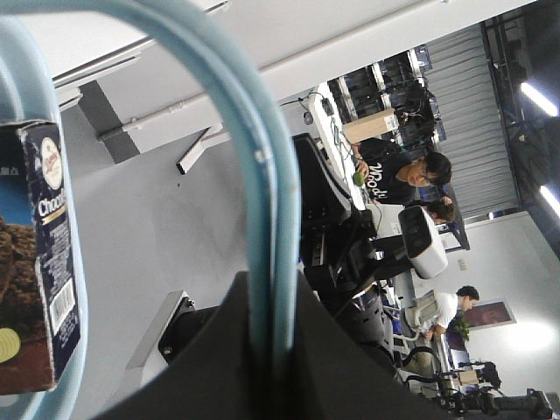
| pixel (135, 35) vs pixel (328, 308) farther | pixel (135, 35) |
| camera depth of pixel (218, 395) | 2.7 inches |
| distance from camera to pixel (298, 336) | 3.6 inches |
